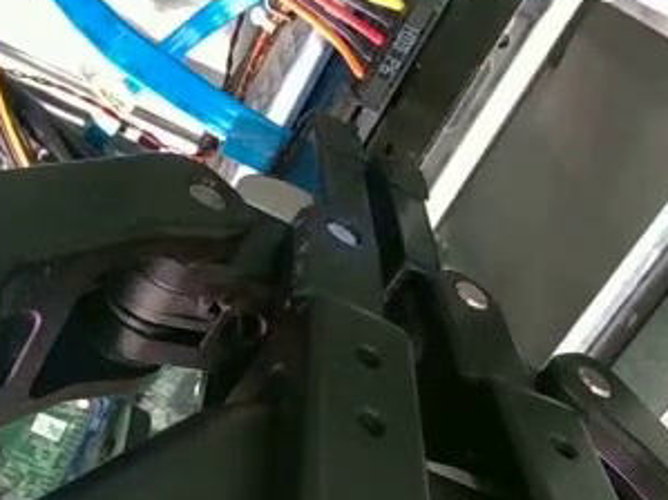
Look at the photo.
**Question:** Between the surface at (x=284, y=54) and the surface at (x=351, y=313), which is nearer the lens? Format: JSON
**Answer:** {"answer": "surface at (x=351, y=313)"}

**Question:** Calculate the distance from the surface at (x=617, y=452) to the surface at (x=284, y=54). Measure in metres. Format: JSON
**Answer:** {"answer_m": 0.131}

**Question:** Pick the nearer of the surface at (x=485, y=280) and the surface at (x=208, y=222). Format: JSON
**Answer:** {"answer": "surface at (x=208, y=222)"}

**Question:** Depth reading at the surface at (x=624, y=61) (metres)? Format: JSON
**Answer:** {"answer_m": 0.267}

